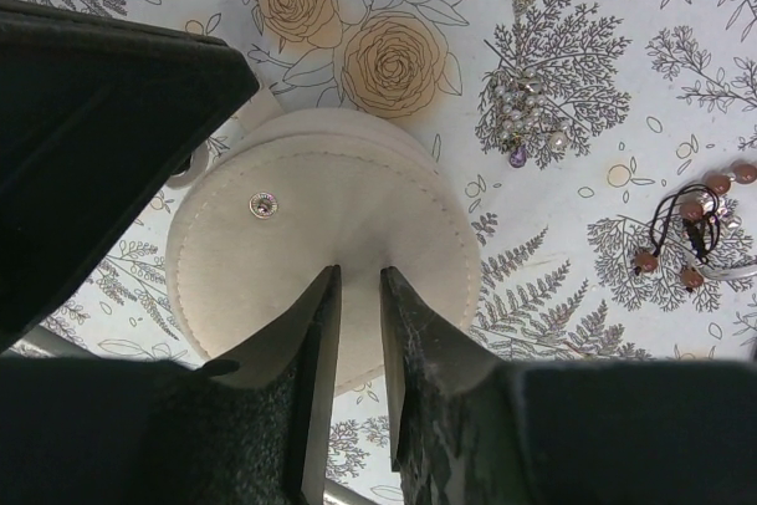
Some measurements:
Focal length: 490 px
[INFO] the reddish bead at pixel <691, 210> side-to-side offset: 12.9 cm to the right
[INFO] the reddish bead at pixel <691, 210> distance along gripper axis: 4.1 cm
